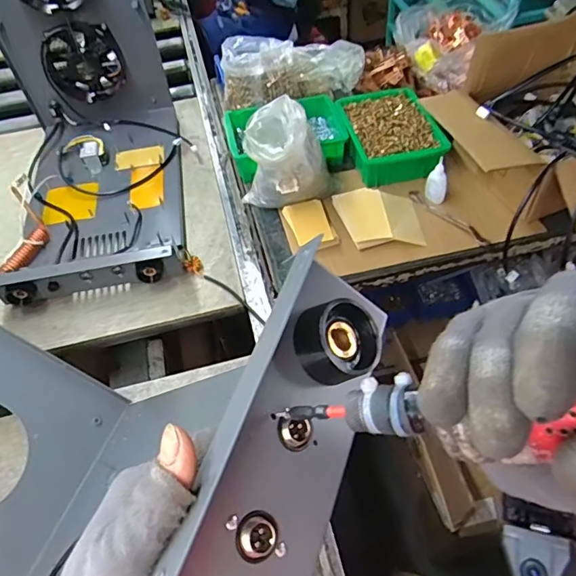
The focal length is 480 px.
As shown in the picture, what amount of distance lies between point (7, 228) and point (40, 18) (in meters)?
0.446

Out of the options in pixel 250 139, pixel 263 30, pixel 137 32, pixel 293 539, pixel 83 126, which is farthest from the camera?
pixel 263 30

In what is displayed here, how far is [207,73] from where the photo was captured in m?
1.378

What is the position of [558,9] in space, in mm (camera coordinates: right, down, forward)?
(635, -654, 1131)

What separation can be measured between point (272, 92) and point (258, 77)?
4.6 cm

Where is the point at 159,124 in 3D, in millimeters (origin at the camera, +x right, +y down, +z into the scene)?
(-320, -408, 1203)

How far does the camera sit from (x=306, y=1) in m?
1.769

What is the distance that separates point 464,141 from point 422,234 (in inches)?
6.98

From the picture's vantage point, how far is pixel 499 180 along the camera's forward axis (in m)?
0.929

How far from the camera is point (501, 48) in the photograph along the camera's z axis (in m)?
0.887

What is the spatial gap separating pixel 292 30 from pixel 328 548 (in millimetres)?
1737

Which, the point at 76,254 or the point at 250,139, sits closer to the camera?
the point at 250,139

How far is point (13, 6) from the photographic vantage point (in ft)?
3.232

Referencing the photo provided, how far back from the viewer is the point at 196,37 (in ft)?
5.014

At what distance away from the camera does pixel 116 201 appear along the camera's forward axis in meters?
1.014

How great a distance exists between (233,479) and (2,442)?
657 millimetres

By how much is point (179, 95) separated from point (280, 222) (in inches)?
25.09

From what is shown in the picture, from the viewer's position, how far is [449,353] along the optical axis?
170 mm

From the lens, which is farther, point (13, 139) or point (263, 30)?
point (263, 30)

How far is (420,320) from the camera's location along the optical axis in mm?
1319

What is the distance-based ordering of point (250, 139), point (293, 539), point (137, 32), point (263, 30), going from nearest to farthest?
point (293, 539), point (250, 139), point (137, 32), point (263, 30)

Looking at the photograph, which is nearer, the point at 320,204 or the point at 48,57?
the point at 320,204

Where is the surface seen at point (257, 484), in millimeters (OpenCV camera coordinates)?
(-15, 97, 238)
